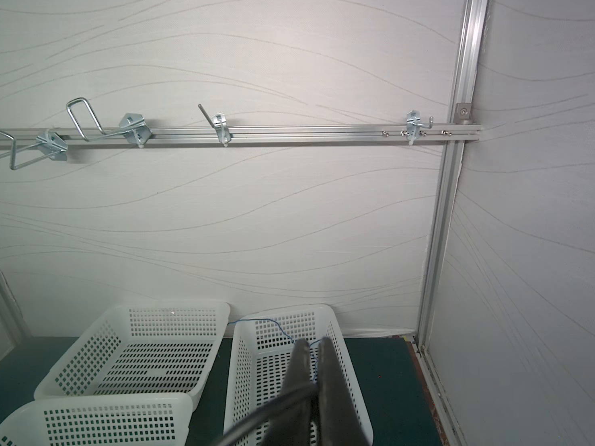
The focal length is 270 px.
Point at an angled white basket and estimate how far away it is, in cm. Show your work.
Location: (135, 421)
Endpoints: (3, 420), (189, 420)
Size in pixels = 189 - 3 = 186 px
Physical size ≈ 34.4 cm
Distance from the camera = focal length * physical size / size in pixels = 270 * 34.4 / 186 = 49.9 cm
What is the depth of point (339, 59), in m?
0.558
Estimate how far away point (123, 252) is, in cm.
72.1
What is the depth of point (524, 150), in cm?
43.6
